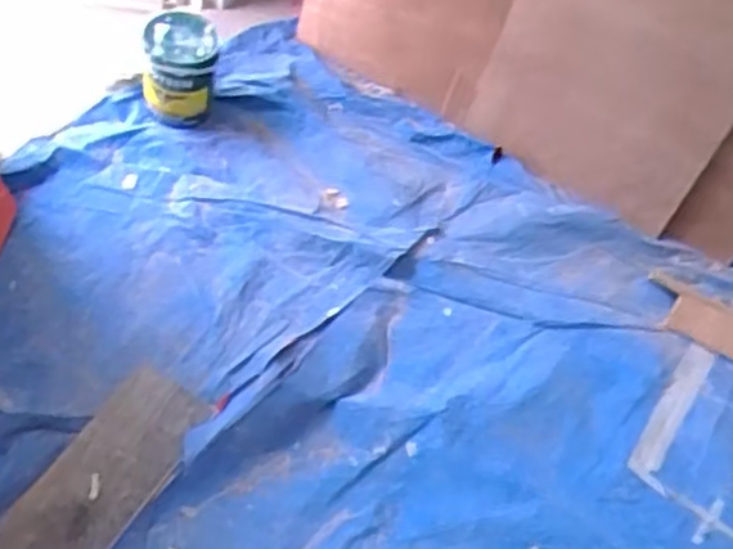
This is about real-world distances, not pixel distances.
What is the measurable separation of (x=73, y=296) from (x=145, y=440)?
0.339 meters

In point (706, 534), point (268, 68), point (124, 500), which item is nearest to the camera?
point (124, 500)

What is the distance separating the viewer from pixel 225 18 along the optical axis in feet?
6.724

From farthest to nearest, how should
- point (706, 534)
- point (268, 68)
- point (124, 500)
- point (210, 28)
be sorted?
1. point (268, 68)
2. point (210, 28)
3. point (706, 534)
4. point (124, 500)

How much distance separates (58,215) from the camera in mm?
1741

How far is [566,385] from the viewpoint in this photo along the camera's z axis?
173.8 cm

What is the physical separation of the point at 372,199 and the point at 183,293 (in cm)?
48.4

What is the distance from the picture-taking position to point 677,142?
1.780 meters

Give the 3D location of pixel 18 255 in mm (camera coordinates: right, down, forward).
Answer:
(-690, -38, 1668)

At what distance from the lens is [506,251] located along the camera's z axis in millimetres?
1870

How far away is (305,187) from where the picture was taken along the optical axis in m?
1.871

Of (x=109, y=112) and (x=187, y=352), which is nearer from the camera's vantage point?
(x=187, y=352)

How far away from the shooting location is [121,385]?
159.2 centimetres

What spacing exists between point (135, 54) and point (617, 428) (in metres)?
1.515

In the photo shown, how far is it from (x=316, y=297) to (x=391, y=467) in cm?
38.5

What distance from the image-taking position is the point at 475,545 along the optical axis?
152.6 cm

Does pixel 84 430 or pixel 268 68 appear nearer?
pixel 84 430

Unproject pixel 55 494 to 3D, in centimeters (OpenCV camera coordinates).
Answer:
(-53.1, 37.6, 143.9)

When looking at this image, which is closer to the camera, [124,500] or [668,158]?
[124,500]

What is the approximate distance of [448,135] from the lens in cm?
200.6

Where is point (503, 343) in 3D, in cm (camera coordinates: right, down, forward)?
(28.4, 14.4, 179.0)

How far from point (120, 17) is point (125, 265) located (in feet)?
2.627

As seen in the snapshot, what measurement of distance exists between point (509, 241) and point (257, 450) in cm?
72.6
